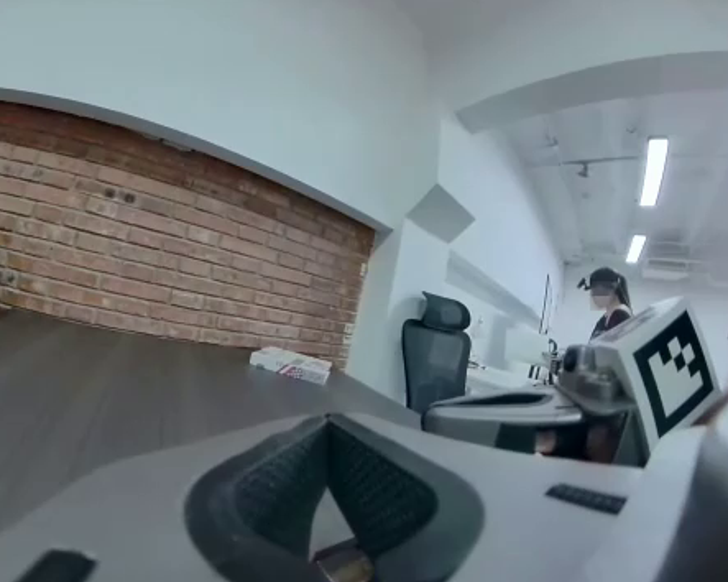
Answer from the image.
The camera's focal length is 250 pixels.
camera to the spot at column 349, row 127 distance pls
Give it in centimetres. Round it. Just the number.

95

How far away from the viewer does the spot at column 380, row 230 sit? Give it in centimetres. Round it. Just the number.

121

Range to the spot at column 488, row 268? Give it in centimetres. Round it. Just the number.

181

